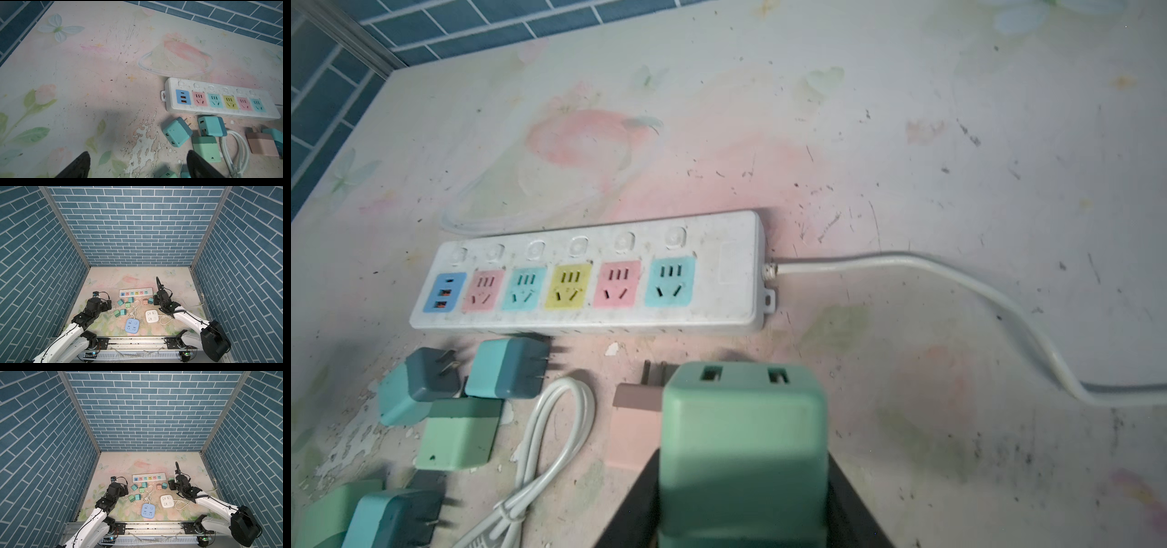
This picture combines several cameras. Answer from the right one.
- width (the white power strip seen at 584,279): 8.4 cm
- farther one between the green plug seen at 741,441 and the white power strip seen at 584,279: The white power strip
